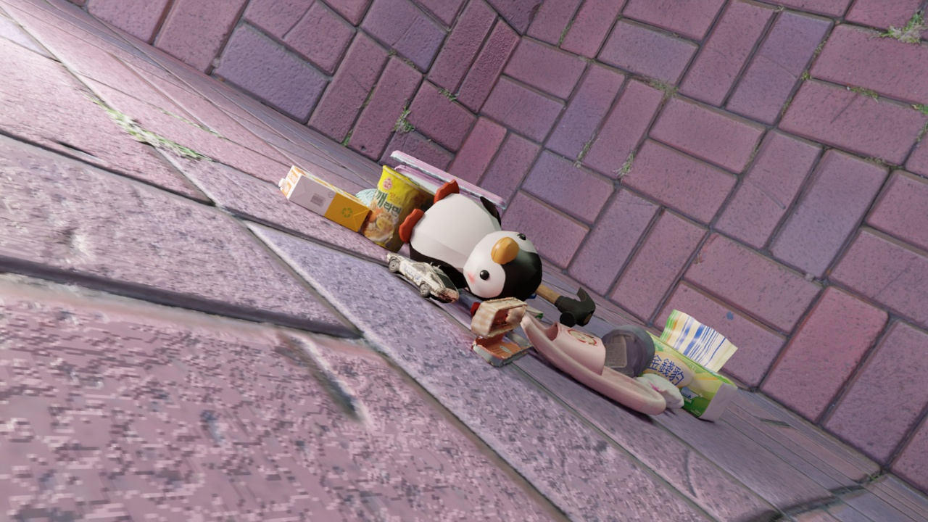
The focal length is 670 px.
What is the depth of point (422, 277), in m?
0.815
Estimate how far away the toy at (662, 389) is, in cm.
103.8
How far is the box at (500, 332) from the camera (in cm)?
75.5
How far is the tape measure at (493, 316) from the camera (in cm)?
87.8
